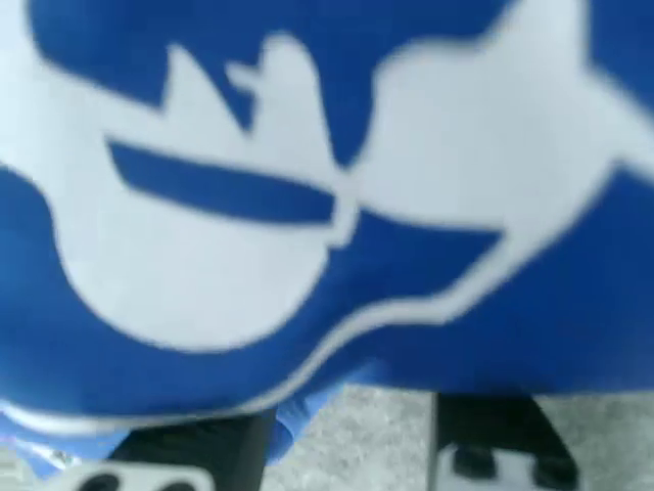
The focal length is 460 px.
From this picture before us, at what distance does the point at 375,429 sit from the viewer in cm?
14.4

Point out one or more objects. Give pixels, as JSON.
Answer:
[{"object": "blue shirt", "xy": [461, 337]}]

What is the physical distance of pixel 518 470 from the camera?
0.074 meters

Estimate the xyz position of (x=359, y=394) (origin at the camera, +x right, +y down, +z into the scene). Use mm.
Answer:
(10, 44, 137)

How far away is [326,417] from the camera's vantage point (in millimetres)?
141

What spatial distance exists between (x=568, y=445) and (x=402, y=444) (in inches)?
2.20

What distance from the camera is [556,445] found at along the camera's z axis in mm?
81

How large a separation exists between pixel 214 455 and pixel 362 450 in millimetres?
78

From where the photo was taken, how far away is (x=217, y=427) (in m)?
0.090

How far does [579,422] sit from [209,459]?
0.123 metres

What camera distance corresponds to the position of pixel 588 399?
0.144m

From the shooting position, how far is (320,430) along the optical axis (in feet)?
0.469

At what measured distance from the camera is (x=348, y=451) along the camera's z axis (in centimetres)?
14.8

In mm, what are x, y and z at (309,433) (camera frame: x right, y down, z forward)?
(-5, 58, 144)

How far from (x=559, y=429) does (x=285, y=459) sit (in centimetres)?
8.9
